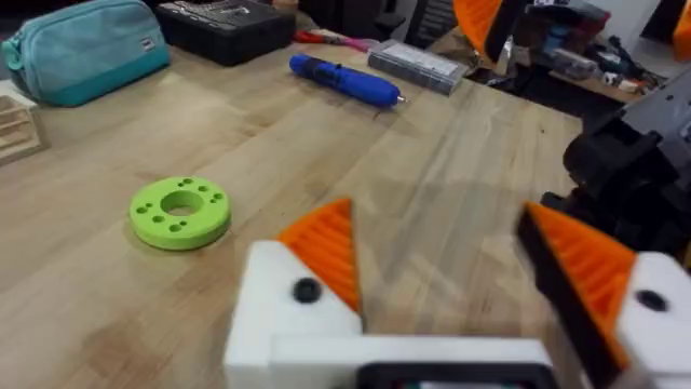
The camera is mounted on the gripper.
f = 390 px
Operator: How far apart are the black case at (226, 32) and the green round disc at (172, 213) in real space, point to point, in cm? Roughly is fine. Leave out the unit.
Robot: 40
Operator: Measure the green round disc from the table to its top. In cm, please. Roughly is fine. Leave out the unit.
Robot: 2
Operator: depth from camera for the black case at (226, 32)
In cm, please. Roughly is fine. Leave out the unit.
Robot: 66
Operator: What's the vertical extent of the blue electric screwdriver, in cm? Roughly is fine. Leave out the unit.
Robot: 4
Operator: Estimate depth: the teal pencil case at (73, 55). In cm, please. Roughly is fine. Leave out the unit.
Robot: 49
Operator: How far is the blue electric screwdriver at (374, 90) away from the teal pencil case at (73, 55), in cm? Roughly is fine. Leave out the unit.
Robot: 42
